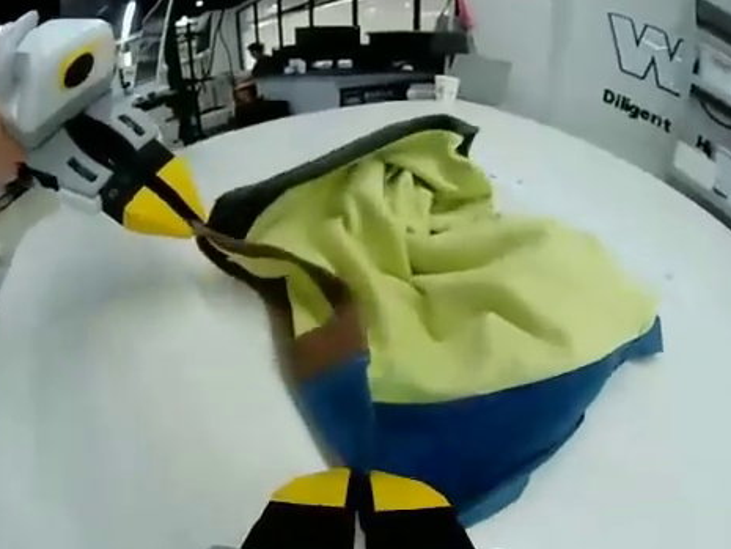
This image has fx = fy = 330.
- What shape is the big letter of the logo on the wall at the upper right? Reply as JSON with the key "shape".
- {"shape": "W"}
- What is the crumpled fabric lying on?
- A white table
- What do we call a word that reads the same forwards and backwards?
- A word that reads the same in both directions is called a palindrome.
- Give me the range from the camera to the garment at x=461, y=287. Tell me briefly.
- Approximately 16.6 cm.
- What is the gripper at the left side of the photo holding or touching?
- The edge of the fabric
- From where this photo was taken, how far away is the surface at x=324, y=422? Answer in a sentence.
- It's roughly 12.7 cm from the lens.
